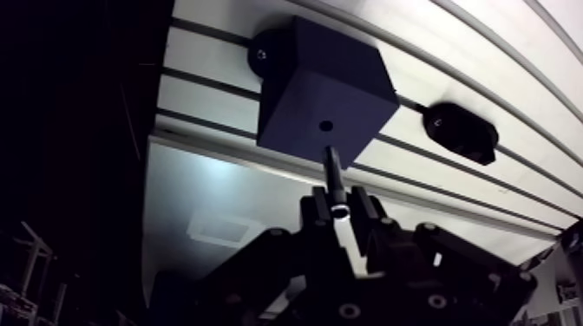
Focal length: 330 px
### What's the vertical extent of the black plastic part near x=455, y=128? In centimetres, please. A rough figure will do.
4 centimeters

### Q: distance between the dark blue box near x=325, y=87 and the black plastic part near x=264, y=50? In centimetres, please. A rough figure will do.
7 centimeters

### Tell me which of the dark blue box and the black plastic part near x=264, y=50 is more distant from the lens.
the black plastic part

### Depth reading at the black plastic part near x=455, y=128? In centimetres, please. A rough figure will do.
29 centimeters

